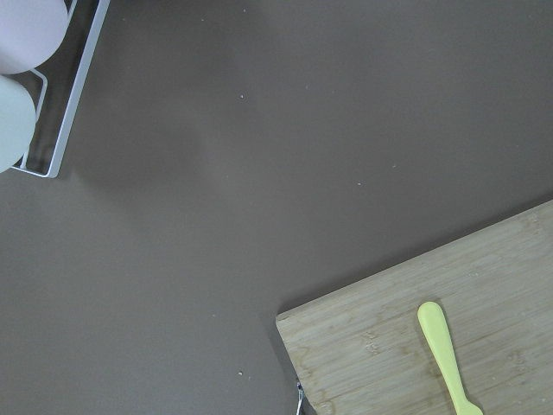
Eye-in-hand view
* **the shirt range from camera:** not visible
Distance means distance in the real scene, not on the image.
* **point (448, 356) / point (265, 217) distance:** 20 cm
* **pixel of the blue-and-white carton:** blue-and-white carton not visible
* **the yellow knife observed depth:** 35 cm
